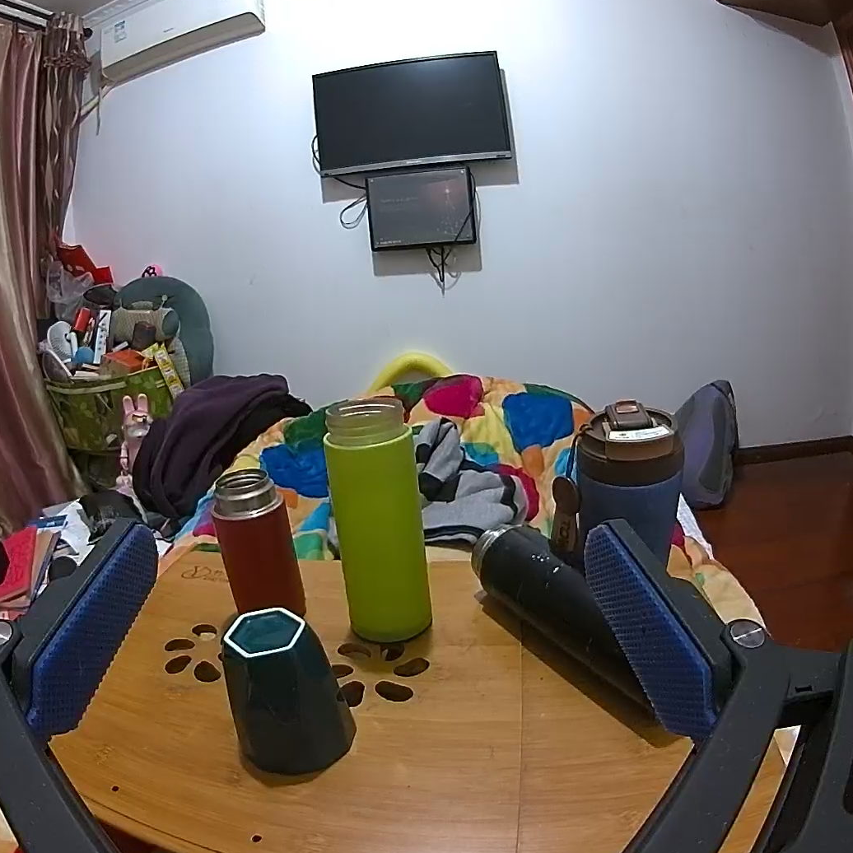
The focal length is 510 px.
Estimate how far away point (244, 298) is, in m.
2.149
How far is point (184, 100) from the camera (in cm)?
200.5
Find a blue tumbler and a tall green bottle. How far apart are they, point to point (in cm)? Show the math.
Blue tumbler: pixel (627, 451), depth ~ 30.2 cm
Tall green bottle: pixel (367, 444), depth ~ 33.1 cm
Gap across the image ~ 17.1 cm
Depth gap = 33.1 - 30.2 = 2.9 cm
Distance = sqrt(gap across the image**2 + depth gap**2) = sqrt(17.1**2 + 2.9**2) = 17.3 cm
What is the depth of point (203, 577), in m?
0.478
